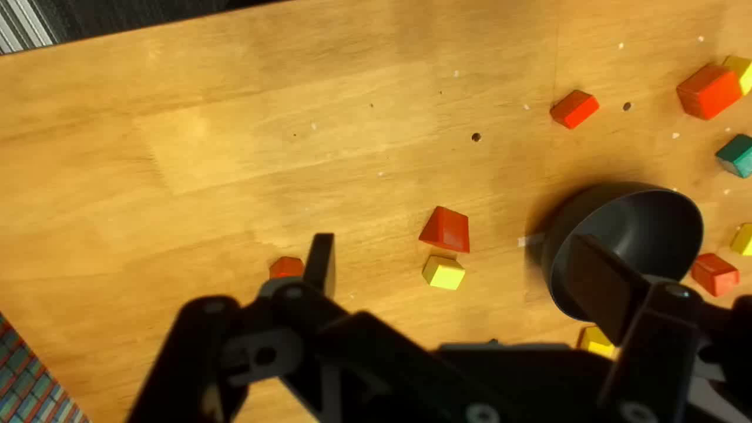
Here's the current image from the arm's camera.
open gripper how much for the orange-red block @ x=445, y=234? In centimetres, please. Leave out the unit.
4.6
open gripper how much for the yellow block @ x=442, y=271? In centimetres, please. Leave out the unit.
4.5
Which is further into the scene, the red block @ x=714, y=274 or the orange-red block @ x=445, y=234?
red block
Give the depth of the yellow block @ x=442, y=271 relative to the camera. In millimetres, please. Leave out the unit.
475
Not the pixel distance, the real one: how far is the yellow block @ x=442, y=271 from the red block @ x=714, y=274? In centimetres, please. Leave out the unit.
34.8
